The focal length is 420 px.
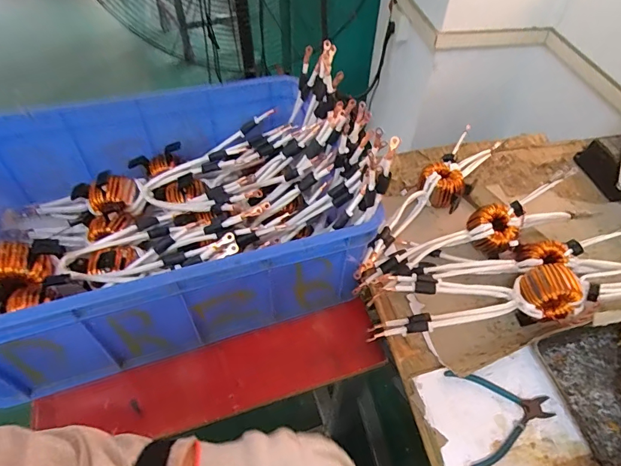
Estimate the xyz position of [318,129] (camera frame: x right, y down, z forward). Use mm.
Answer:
(17, -177, 729)

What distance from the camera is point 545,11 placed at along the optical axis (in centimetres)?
127.1

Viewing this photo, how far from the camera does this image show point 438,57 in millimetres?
1304

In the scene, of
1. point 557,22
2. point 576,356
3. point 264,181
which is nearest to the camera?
point 576,356

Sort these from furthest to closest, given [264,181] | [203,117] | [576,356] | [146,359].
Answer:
[203,117]
[264,181]
[146,359]
[576,356]

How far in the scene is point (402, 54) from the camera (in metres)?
1.502

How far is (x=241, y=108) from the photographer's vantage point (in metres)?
0.846

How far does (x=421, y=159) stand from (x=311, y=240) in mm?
455

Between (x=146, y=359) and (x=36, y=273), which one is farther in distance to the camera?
(x=146, y=359)

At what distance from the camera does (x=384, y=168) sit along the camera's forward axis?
0.555 m

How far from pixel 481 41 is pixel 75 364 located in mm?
1303

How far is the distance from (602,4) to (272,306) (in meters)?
1.287

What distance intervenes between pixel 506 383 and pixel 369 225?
298 mm

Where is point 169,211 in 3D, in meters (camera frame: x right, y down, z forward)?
(-0.238, -0.035, 0.737)

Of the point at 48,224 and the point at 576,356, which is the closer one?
the point at 576,356

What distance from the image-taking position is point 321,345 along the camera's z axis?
0.676m

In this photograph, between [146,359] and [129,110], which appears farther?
[129,110]

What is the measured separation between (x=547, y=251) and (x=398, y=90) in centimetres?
107.2

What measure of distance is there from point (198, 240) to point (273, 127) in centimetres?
32.0

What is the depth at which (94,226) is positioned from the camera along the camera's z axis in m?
0.727

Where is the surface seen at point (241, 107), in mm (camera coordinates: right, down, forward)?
(-131, -243, 845)

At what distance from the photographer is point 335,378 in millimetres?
645

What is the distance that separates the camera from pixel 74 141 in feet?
2.595
